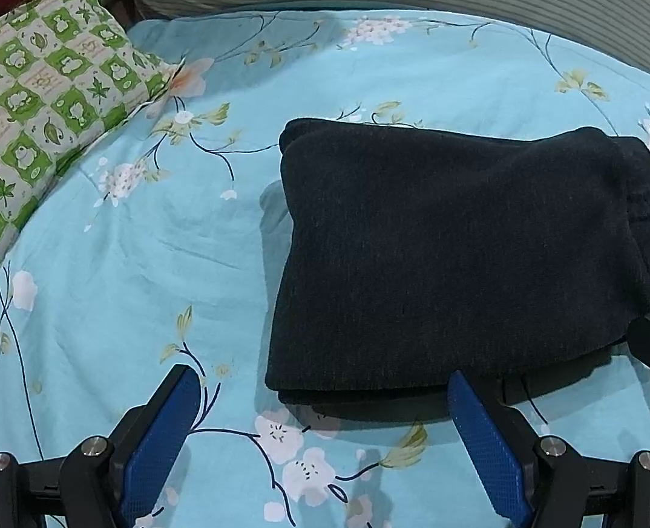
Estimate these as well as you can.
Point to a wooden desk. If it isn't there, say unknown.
unknown

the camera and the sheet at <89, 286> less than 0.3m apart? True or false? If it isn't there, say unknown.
true

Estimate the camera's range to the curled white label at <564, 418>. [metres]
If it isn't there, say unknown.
unknown

